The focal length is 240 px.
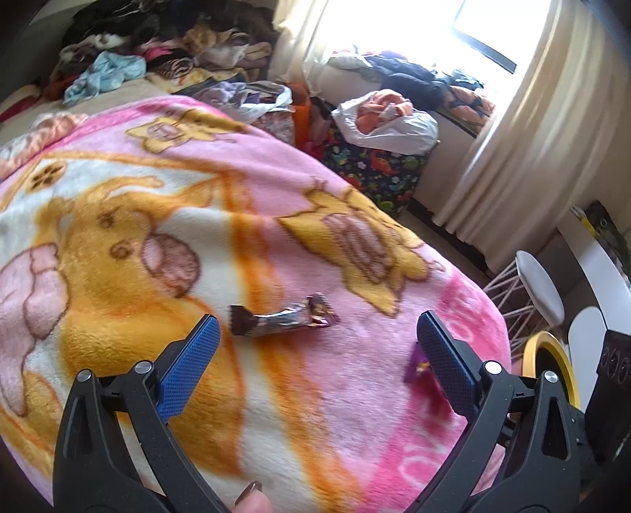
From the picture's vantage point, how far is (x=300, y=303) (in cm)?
18.1

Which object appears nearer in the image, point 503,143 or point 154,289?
point 154,289

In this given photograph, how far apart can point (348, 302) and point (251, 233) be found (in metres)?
0.109

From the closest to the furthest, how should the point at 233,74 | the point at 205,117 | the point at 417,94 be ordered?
the point at 205,117
the point at 417,94
the point at 233,74

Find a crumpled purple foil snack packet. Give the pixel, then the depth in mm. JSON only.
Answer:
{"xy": [416, 365], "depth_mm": 191}

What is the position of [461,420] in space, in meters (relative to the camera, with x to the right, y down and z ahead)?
(0.138, 0.161, 0.157)

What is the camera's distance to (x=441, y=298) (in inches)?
10.57

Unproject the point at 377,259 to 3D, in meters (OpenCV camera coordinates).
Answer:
(0.068, 0.010, 0.261)

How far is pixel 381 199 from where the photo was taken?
3.614 ft

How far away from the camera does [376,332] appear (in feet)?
0.664

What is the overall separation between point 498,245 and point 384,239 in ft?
4.242

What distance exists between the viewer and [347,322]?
19.9 cm

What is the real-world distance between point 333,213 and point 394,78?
4.263 feet

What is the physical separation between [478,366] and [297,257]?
17.8cm

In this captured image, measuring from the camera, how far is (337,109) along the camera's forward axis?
100.3 centimetres

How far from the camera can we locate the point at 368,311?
0.710ft

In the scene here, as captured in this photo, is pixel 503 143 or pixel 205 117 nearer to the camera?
pixel 205 117

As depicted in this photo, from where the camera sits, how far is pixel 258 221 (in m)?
0.227
